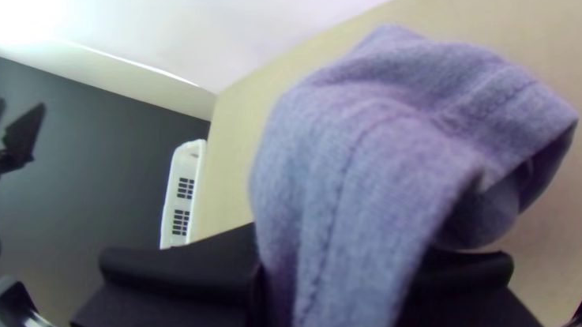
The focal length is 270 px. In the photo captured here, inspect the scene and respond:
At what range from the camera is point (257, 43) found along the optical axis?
2.109 feet

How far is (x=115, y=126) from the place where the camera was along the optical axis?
1287 mm

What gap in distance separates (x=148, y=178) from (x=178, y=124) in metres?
0.37

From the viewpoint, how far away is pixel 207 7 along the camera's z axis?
1.670 feet

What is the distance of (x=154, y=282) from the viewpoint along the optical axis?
0.130ft

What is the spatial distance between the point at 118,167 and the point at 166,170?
29.0 cm

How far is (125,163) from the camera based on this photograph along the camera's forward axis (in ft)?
4.32

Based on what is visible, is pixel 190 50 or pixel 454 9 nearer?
pixel 454 9

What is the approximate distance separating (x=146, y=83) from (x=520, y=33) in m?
1.28

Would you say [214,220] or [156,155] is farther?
[156,155]

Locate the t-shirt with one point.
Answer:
(370, 153)

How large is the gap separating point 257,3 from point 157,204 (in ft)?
4.25

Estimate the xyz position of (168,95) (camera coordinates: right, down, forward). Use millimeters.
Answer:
(-613, -329, 1222)

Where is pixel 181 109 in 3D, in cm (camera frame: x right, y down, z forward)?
(-63.3, -30.1, 144.6)

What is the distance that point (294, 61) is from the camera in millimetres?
416

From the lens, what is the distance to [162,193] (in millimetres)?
1441

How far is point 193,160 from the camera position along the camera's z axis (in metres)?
1.00

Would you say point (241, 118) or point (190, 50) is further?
point (190, 50)
